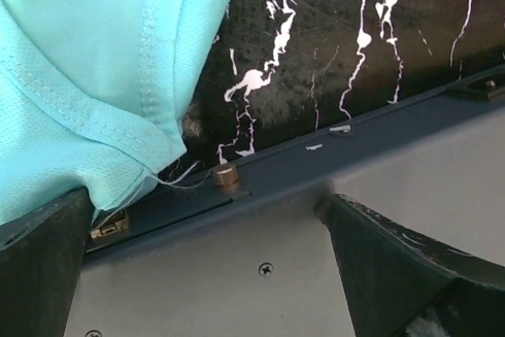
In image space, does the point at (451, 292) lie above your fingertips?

no

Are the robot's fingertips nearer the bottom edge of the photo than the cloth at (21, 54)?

yes

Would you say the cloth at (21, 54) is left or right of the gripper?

left

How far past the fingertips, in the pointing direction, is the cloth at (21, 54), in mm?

approx. 32 mm

